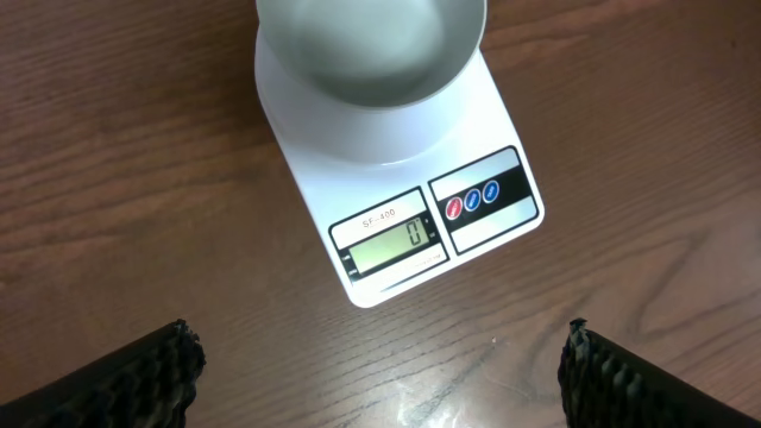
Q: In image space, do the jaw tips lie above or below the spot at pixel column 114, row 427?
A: above
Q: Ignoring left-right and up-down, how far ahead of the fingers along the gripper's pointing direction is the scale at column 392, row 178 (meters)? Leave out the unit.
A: 0.170
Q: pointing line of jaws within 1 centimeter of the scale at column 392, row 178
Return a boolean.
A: false
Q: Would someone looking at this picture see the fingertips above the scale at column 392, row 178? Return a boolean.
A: false
